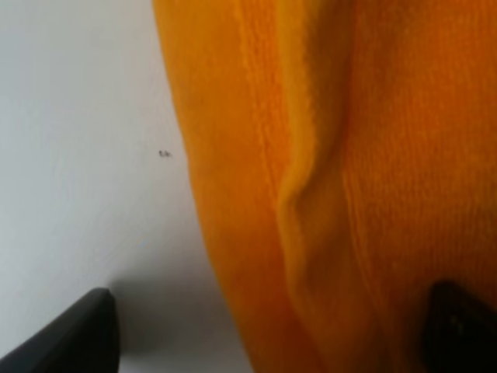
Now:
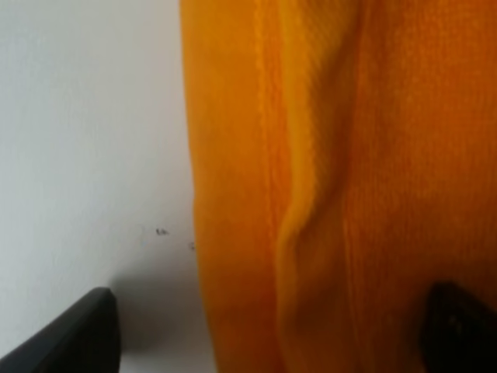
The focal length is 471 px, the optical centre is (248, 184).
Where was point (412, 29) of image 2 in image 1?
out of view
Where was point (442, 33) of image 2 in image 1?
out of view
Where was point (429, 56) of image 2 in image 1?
out of view
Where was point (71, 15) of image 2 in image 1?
out of view
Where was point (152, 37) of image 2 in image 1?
out of view
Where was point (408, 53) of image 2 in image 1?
out of view
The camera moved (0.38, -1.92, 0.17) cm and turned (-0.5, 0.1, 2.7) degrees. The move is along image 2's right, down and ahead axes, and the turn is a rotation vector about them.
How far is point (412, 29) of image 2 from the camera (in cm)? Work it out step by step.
Match in image 1: out of view, so can't triangulate
Depth ≈ 10.3 cm
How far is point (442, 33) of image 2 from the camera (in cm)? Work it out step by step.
Match in image 1: out of view, so can't triangulate
Depth ≈ 10.3 cm
